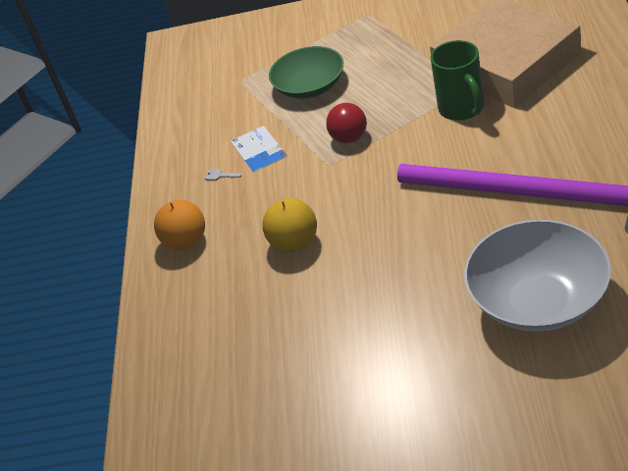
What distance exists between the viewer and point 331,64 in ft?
5.242

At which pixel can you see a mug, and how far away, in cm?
(458,81), 142.1 cm

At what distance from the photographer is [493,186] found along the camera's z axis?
133.6 cm

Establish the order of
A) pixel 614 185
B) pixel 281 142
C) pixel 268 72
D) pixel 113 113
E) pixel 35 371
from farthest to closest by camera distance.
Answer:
1. pixel 113 113
2. pixel 35 371
3. pixel 268 72
4. pixel 281 142
5. pixel 614 185

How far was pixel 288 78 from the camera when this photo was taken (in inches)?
63.20

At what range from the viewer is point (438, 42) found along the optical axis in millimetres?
1525

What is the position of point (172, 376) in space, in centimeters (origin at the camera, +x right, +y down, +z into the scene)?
(-16.7, 16.6, 124.2)

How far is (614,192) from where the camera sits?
50.28 inches

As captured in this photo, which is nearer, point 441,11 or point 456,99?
point 456,99

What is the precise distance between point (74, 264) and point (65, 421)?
483mm

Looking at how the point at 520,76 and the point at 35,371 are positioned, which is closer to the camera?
the point at 520,76

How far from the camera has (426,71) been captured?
1563 mm

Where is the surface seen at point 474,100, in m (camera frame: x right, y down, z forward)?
(0.220, -0.185, 1.450)

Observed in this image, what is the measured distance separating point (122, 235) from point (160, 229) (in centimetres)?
132.5

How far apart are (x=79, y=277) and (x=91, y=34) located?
3.598 feet

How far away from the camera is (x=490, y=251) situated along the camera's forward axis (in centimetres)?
123.6

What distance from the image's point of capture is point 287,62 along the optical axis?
5.284ft

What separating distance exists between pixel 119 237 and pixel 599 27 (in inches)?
57.29
